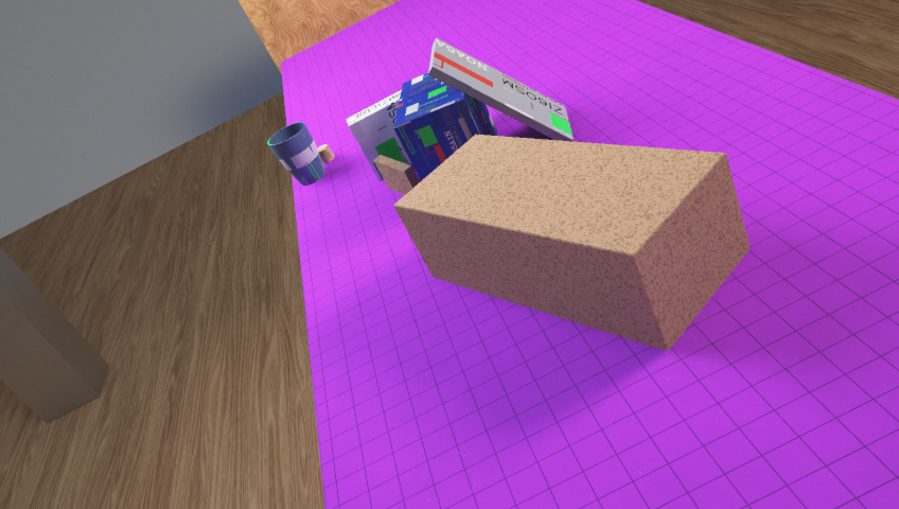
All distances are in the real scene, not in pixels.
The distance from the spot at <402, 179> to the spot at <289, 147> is 20 centimetres.
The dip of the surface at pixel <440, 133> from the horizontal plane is 90°.
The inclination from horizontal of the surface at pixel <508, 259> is 90°.
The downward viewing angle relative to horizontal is 31°.
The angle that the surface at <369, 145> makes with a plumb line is 0°.
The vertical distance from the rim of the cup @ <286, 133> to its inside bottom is 7 centimetres.
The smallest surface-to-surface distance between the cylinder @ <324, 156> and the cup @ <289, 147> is 1 centimetre.
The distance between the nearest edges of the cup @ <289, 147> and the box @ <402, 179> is 14 centimetres.
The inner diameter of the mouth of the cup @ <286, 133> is 5 centimetres.
